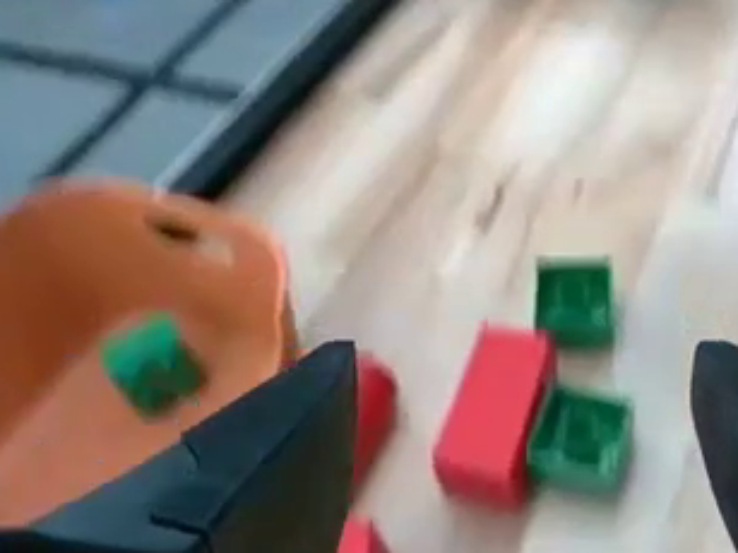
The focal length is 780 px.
How wide do my fingers need to spread to hold the block located at <510, 366>? Measure in cm.
3.0 centimeters
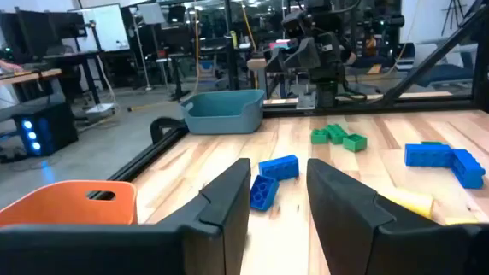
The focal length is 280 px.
How wide do my fingers need to spread to hold the blue block located at <280, 168>? Measure in cm.
3.5 centimeters
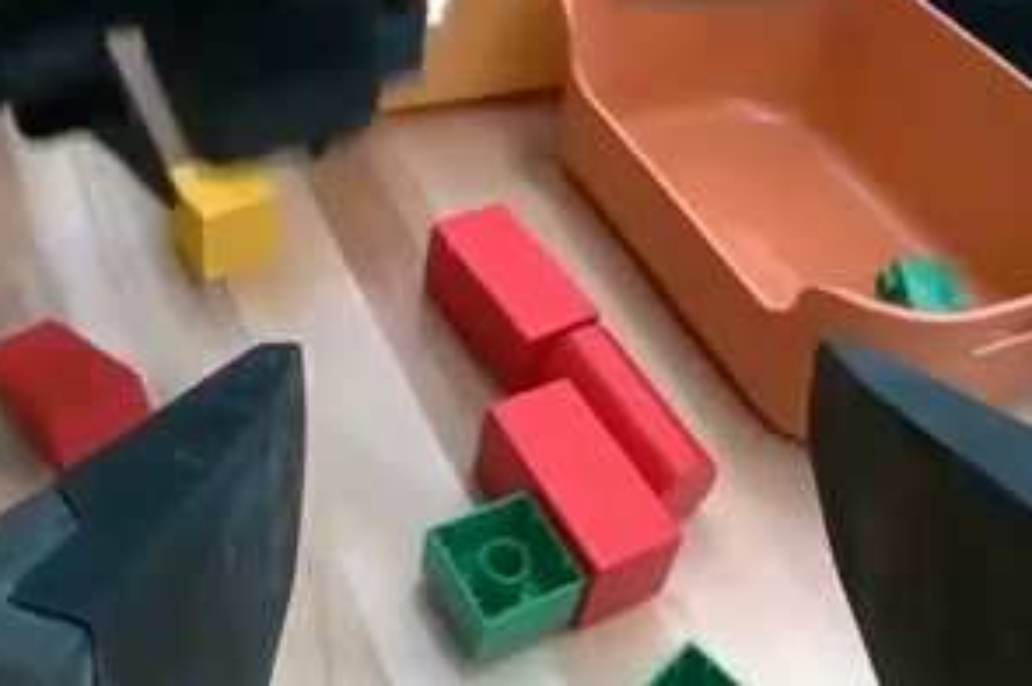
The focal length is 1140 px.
How wide do my fingers need to spread to hold the green block located at <502, 568>? Measure in cm.
3.7 centimeters
